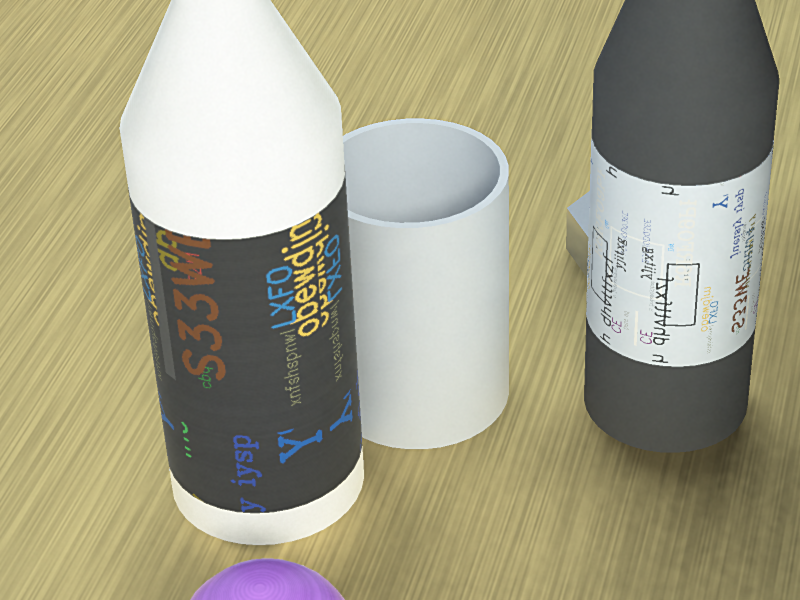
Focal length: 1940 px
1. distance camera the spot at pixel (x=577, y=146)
~0.850 metres
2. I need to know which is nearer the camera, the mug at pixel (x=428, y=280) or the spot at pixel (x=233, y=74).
the spot at pixel (x=233, y=74)
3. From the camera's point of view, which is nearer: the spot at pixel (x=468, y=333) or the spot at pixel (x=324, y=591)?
the spot at pixel (x=324, y=591)
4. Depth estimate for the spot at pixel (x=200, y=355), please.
~0.614 metres
